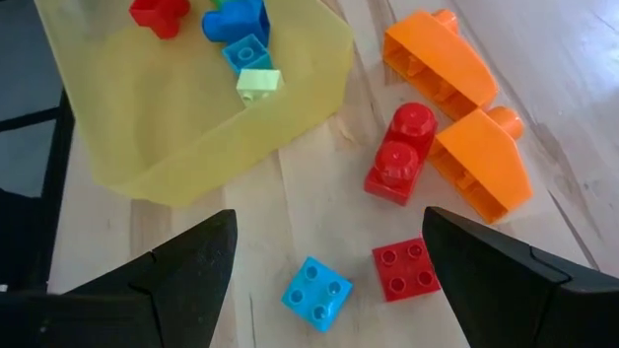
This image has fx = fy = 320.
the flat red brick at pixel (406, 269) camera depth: 7.4 inches
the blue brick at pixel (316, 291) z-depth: 7.4 inches
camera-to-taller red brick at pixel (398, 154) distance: 7.8 inches
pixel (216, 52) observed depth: 12.3 inches
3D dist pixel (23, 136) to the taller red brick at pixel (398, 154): 80.8 inches
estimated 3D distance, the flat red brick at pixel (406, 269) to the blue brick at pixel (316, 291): 2.1 inches
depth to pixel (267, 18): 11.8 inches
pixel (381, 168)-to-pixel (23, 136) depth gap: 54.6 inches
